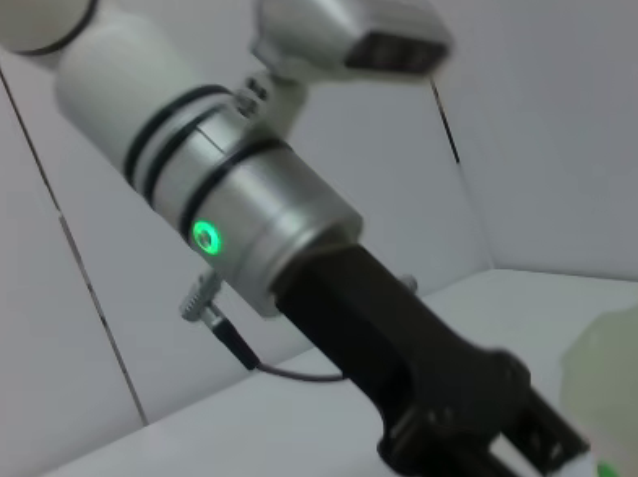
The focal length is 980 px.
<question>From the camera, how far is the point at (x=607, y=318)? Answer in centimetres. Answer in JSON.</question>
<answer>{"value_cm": 60.0}</answer>
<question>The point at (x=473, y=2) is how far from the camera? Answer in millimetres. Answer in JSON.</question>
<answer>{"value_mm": 925}</answer>
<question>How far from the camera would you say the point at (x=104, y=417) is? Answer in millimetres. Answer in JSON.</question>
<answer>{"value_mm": 949}</answer>
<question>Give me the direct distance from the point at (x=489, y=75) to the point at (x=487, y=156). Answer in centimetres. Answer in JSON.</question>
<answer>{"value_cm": 9.4}</answer>
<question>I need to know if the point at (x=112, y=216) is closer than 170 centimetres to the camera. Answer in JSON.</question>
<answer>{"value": true}</answer>
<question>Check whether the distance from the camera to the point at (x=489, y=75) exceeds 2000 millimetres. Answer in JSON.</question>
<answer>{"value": false}</answer>
